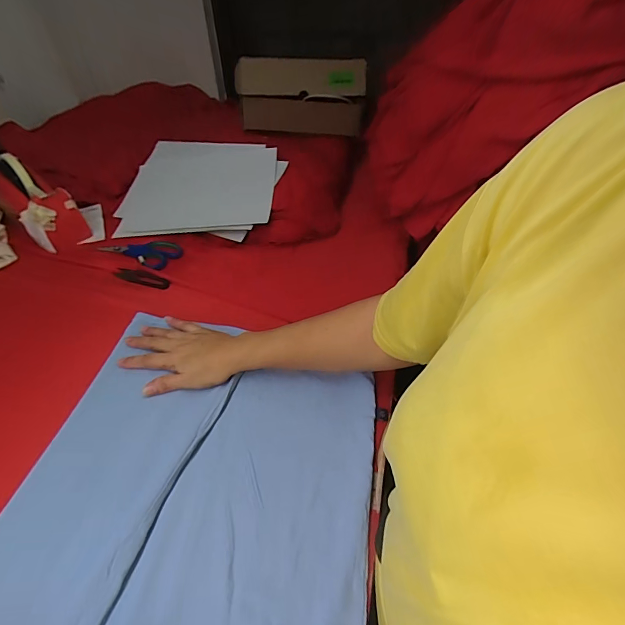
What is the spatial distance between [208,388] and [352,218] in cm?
41.3

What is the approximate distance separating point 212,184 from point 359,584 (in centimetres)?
74.2

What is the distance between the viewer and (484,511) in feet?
0.581

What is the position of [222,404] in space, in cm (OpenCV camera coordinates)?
(-10.9, 11.0, 45.9)

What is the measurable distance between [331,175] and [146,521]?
2.222ft

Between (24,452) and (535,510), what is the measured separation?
0.551 m

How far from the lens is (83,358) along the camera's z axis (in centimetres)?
53.4

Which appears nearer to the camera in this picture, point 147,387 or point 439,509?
point 439,509

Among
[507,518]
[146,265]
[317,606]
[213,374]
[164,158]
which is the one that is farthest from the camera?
[164,158]

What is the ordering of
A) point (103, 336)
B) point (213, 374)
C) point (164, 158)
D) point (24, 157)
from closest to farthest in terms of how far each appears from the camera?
point (213, 374), point (103, 336), point (164, 158), point (24, 157)

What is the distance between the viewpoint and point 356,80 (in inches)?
30.88

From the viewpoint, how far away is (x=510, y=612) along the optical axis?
0.503 feet

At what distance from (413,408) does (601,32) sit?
0.520 m

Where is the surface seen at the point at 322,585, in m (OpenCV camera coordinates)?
(0.009, 0.247, 0.345)

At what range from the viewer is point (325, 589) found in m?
0.342

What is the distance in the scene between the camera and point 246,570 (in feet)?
1.152

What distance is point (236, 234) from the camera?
681 mm

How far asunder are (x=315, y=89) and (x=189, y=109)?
12.56 inches

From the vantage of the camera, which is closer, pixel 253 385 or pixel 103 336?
pixel 253 385

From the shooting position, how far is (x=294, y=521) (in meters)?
0.383

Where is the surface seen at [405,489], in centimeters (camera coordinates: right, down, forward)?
(5.8, 11.1, 23.9)

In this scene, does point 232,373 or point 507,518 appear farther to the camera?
point 232,373

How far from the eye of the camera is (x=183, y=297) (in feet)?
1.975
